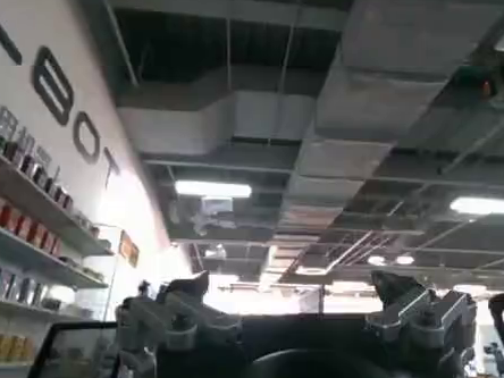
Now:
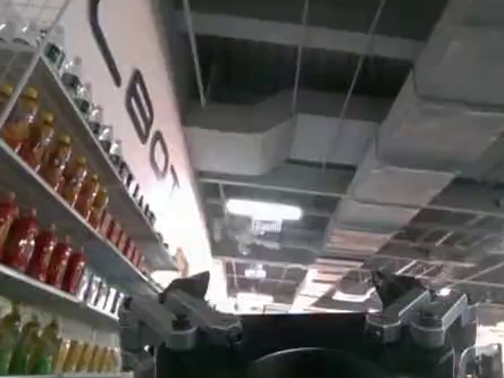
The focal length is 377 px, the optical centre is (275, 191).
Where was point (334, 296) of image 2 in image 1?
[297, 271]
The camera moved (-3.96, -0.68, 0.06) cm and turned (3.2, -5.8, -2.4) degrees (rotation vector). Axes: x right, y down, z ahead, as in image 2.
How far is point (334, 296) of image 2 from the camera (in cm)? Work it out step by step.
Match in image 1: (297, 271)
Lens distortion: small
Without the rotation = (297, 271) rotated by (-3.2, 5.8, 2.4) degrees = (332, 296)
Disparity in x = 332 − 334 = -2 px, too small to triangulate
Depth ≈ 433.5 cm
